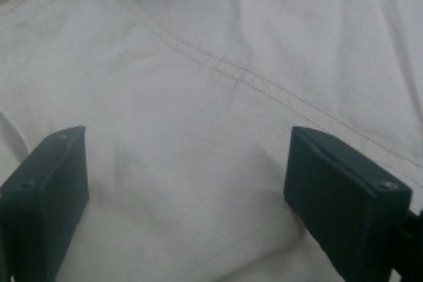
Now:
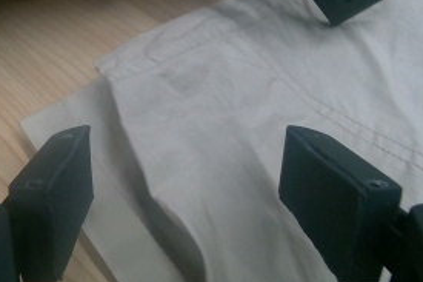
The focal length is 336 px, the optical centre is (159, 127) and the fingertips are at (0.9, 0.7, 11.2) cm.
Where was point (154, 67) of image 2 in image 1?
[15, 18]
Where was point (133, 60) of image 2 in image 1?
out of view
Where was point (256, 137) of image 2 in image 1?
[103, 71]
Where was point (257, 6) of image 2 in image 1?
out of view
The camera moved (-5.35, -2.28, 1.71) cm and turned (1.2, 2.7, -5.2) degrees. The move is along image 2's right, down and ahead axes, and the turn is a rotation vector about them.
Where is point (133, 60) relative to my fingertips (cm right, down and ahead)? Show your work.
Match in image 1: out of view, so can't triangulate
Depth by eye ≈ 11.6 cm
Right of the camera = (x − centre x) × depth ÷ focal length = (133 − 159) × 11.6 ÷ 336 = -0.9 cm
Down from the camera = (y − centre y) × depth ÷ focal length = (60 − 127) × 11.6 ÷ 336 = -2.3 cm
Offset = (right, down, depth) − fingertips = (-0.9, -2.3, 11.6) − (0.9, 0.7, 11.2) = (-1.8, -3.0, 0.4) cm
Would the fingertips close on that exact spot? no
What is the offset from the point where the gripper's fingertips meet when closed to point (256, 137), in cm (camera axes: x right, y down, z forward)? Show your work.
Match in image 1: (103, 71)
Lens distortion: small
Without the rotation = (103, 71) rotated by (-1.2, -2.7, 5.2) degrees = (92, 72)
Shift in x = 92 − 256 = -164 px
Pixels from centre = 92 − 159 = -67 px
Depth = (focal length × move right − pixels from centre × move ahead) ÷ shift = (336 × (-5.35) − (-67) × 1.71) ÷ (-164) = (-1797.6 − (-114.57)) ÷ (-164) = -1683.03 ÷ (-164) = 10.3 cm
Right of the camera = (x − centre x) × depth ÷ focal length = (256 − 159) × 10.3 ÷ 336 = 3.0 cm
Down from the camera = (y − centre y) × depth ÷ focal length = (137 − 127) × 10.3 ÷ 336 = 0.3 cm
Offset = (right, down, depth) − fingertips = (3.0, 0.3, 10.3) − (0.9, 0.7, 11.2) = (2.1, -0.4, -0.9) cm
Would the fingertips close on that exact spot? maybe
